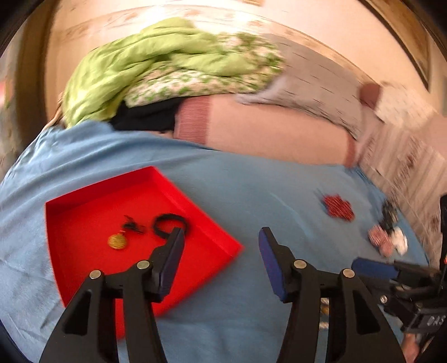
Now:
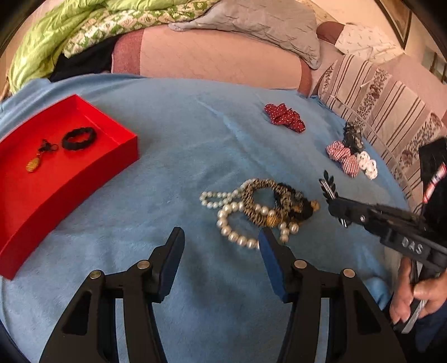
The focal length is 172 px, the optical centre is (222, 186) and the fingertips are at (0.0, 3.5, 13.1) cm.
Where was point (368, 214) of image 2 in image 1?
[391, 294]
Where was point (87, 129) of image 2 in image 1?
[177, 218]
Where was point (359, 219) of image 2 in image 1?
[379, 299]
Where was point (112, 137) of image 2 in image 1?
[208, 234]
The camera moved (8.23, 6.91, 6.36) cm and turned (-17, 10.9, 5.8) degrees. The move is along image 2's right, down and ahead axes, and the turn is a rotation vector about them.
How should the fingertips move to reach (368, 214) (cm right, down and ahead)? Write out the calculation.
Match in image 1: (391, 294)
Lens distortion: too large to triangulate
Estimated depth ≈ 11.1 cm
Right of the camera ≈ 13.2 cm
Down from the camera ≈ 2.5 cm
From the fingertips = (right, down, depth) - fingertips = (13.2, 2.5, 11.1) - (0.0, 3.5, 13.1) = (13.2, -1.0, -2.0) cm
Between the fingers? no
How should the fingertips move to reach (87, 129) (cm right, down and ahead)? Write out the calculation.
Match in image 1: (177, 218)
Lens distortion: too large to triangulate
Estimated depth ≈ 18.9 cm
Right of the camera ≈ -20.3 cm
Down from the camera ≈ -8.6 cm
From the fingertips = (right, down, depth) - fingertips = (-20.3, -8.6, 18.9) - (0.0, 3.5, 13.1) = (-20.3, -12.1, 5.8) cm
Between the fingers? no
